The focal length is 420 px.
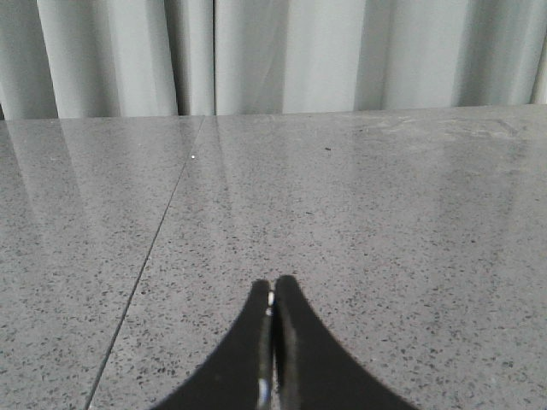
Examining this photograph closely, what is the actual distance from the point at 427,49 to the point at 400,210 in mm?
412

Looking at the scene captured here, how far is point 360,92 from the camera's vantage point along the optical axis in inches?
27.01

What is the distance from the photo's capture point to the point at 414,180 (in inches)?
16.42

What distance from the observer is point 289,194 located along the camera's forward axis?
0.392m

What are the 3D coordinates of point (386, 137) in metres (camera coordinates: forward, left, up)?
(0.550, -0.151, 0.075)

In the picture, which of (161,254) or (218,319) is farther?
(161,254)

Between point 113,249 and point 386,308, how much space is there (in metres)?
0.195

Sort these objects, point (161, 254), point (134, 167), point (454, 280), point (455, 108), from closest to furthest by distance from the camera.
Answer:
point (454, 280) → point (161, 254) → point (134, 167) → point (455, 108)

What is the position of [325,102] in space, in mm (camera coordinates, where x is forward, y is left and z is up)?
(696, -90, 154)

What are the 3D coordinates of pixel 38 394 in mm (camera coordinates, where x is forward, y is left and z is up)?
(195, 107, -92)

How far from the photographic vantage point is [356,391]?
64mm

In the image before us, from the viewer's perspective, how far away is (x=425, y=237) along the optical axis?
12.46 inches

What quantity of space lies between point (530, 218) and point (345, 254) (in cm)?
16.5

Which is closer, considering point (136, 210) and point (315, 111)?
point (136, 210)

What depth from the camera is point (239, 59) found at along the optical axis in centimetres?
65.0

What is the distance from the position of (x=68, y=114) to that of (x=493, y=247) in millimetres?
623

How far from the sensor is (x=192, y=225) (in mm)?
340

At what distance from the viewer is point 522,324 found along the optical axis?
23.1 cm

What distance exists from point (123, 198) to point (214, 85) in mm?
331

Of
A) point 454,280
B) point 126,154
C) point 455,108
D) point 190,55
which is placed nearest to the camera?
point 454,280

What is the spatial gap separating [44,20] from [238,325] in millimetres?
669

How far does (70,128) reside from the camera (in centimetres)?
61.1

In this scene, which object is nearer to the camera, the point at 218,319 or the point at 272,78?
the point at 218,319
